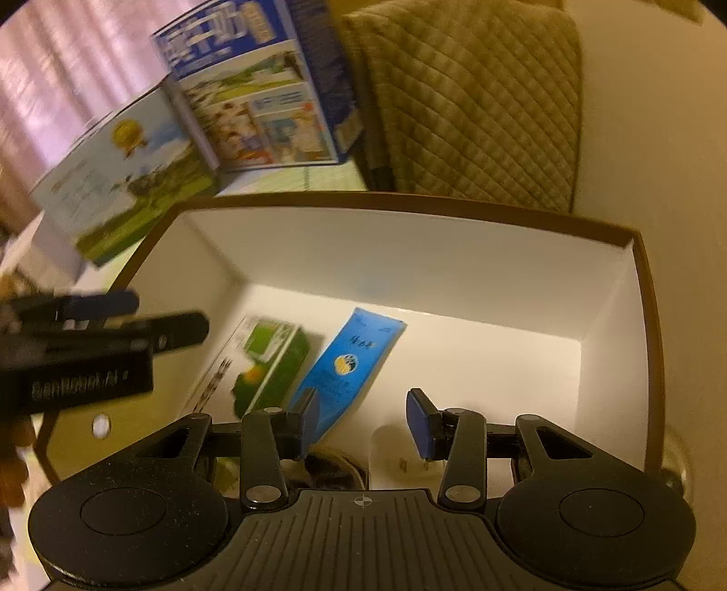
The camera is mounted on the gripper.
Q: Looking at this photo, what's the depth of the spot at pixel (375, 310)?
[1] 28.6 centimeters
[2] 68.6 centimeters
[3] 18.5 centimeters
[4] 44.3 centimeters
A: [1] 28.6 centimeters
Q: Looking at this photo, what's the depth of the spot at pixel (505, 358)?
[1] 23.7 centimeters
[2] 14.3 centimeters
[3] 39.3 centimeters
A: [1] 23.7 centimeters
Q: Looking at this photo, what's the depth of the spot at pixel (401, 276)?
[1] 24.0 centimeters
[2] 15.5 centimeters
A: [1] 24.0 centimeters
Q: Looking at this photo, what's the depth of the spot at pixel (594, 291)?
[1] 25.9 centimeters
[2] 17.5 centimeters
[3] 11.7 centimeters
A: [2] 17.5 centimeters
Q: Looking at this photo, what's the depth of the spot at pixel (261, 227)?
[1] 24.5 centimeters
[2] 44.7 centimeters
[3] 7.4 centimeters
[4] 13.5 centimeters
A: [1] 24.5 centimeters
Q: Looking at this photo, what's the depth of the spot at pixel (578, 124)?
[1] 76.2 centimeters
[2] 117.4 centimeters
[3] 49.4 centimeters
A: [3] 49.4 centimeters
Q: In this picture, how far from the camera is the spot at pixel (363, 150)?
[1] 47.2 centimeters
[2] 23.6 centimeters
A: [1] 47.2 centimeters
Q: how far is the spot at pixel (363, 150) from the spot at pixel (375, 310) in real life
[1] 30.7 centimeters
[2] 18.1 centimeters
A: [1] 30.7 centimeters
